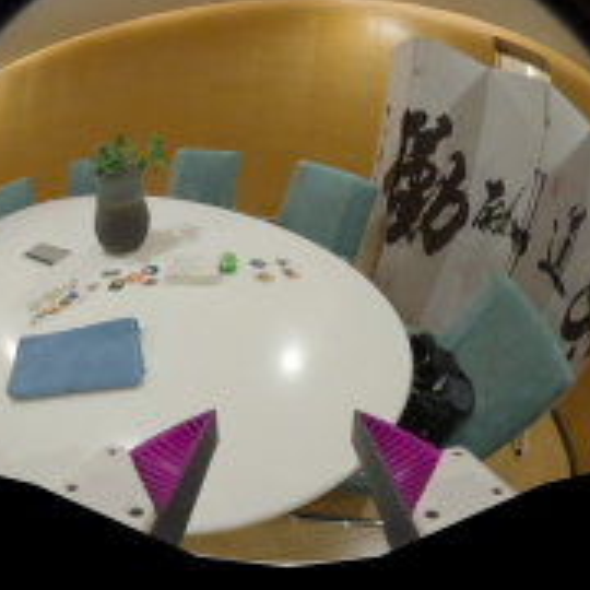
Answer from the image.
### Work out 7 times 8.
56

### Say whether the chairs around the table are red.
No, they aren't.

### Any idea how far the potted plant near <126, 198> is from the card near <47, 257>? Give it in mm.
about 434 mm

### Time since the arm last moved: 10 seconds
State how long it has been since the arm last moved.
10 seconds

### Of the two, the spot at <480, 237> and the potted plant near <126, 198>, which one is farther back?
the spot at <480, 237>

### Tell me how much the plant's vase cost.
Can't tell from the photo.

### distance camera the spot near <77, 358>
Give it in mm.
about 448 mm

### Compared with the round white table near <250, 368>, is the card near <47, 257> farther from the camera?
yes

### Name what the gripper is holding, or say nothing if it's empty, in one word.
Nothing

